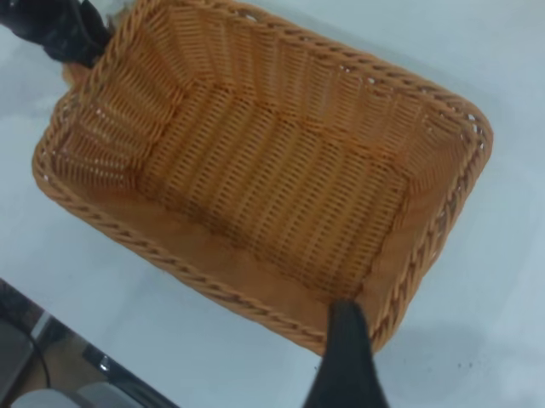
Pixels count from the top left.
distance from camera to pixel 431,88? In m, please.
About 0.367 metres
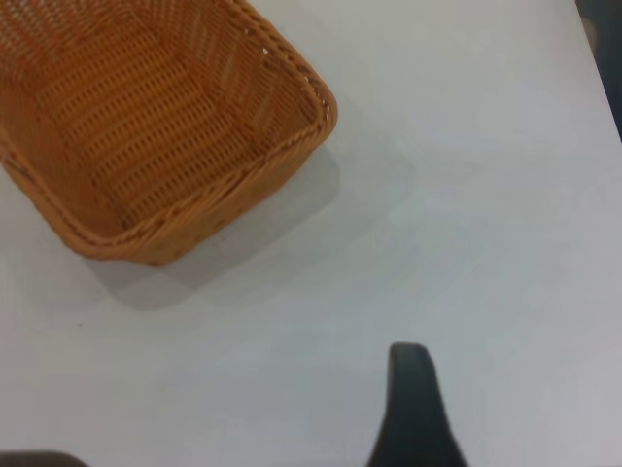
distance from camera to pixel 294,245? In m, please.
About 0.454 metres
